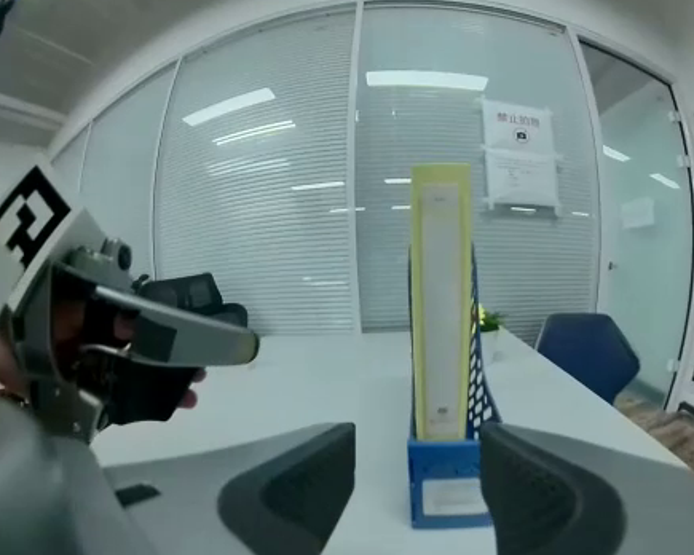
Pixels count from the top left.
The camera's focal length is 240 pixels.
Does the spot at (201,351) lie farther from the camera than the spot at (264,407)?
=> nope
The spot at (232,131) is how far from the camera (centimeters)?
=> 105.8
Which one is deeper in the image, the spot at (630,252) or the spot at (589,388)?
=> spot at (630,252)
